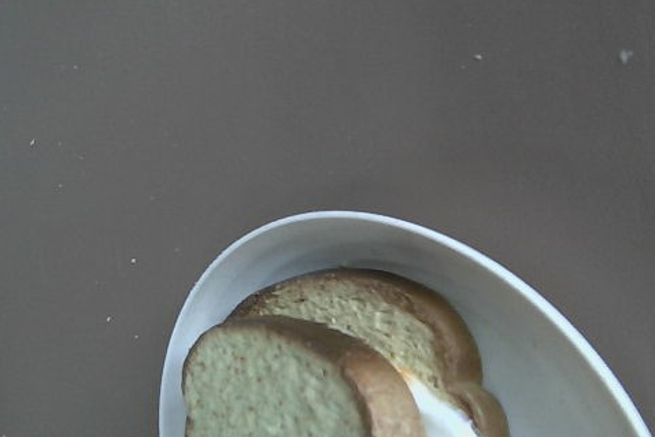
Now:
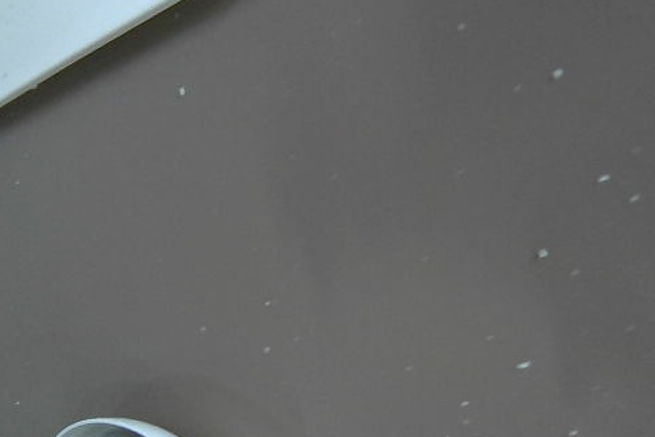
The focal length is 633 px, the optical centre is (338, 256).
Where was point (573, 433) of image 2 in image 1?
out of view
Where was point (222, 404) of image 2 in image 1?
[509, 188]
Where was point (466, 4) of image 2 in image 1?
out of view
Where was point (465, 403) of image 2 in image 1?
out of view
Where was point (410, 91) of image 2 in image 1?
out of view
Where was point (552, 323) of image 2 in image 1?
out of view
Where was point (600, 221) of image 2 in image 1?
out of view
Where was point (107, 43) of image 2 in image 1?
out of view
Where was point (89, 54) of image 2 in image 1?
out of view
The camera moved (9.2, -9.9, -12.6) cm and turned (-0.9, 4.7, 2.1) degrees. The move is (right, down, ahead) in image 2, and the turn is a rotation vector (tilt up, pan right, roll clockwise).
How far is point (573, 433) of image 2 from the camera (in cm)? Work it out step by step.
Match in image 1: out of view, so can't triangulate
Depth: about 22.1 cm
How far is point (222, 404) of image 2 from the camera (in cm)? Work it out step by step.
Match in image 1: (509, 188)
Lens distortion: small
With the camera's turn undone = (509, 188) rotated by (0.9, -4.7, -2.1) degrees = (452, 174)
Shift in x = 452 - 222 = 230 px
Pixels from centre = 452 - 338 = 114 px
Depth = (focal length * move right - pixels from centre * move ahead) / shift = (633 * 9.2 - 114 * (-12.6)) / 230 = (5823.6 - (-1436.4)) / 230 = 7260 / 230 = 31.6 cm
